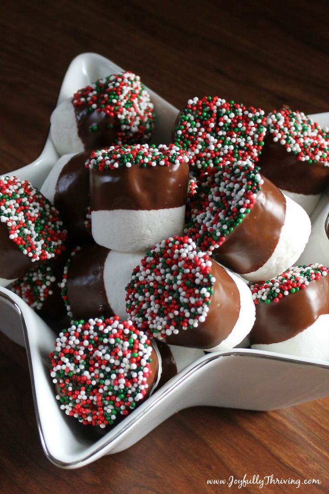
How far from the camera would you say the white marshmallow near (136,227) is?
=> 0.26 m
